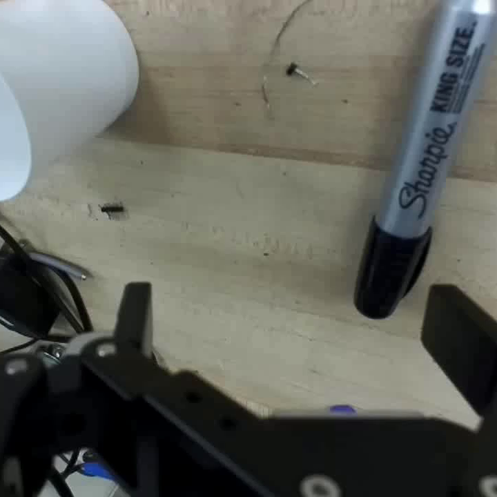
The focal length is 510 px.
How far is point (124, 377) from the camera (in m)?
0.104
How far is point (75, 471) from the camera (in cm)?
50.8
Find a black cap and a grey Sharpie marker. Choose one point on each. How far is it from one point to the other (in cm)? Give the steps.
Black cap: pixel (393, 259), depth ≈ 21.5 cm
Grey Sharpie marker: pixel (469, 21), depth ≈ 15.9 cm
Difference in the image plane ≈ 7.6 cm
Depth difference = 21.5 − 15.9 = 5.6 cm
Distance = √(difference in the image plane² + depth difference²) = √(7.6² + 5.6²) = 9.4 cm
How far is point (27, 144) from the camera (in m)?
0.184
